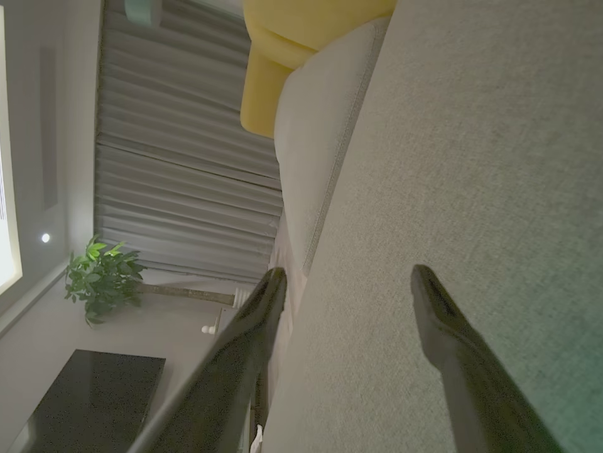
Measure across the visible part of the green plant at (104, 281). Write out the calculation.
True size: about 69.8 cm
Edge pixels: (87, 243), (116, 307)
Size in pixels = sqrt((116 - 87)^2 + (307 - 243)^2) = 70 px
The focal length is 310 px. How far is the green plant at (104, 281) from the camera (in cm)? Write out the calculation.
Distance from the camera = focal length * true size / size in pixels = 310 * 69.8 / 70 = 309.1 cm
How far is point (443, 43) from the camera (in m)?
0.20
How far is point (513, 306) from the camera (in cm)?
12.4
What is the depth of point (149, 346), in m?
2.88
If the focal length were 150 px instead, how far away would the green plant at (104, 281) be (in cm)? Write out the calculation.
Distance from the camera = focal length * true size / size in pixels = 150 * 69.8 / 70 = 149.6 cm
